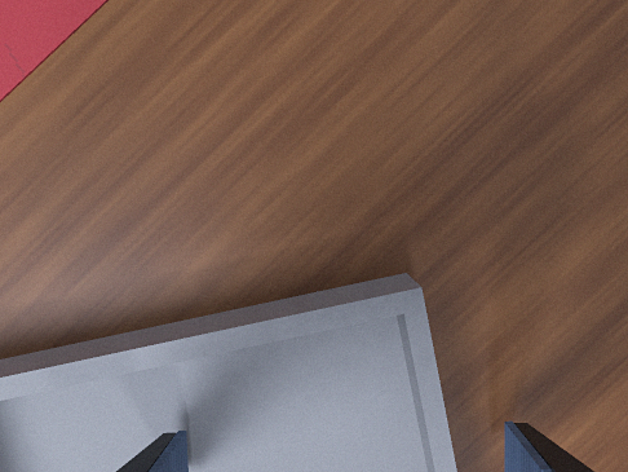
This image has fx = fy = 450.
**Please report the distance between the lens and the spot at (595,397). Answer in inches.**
5.2 in

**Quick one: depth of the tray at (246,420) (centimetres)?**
13.1 cm

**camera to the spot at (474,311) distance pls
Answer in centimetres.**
13.0 cm

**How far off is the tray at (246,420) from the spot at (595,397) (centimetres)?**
10.4 cm

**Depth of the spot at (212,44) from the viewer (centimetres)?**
12.5 cm

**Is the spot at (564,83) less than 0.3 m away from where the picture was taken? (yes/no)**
Yes

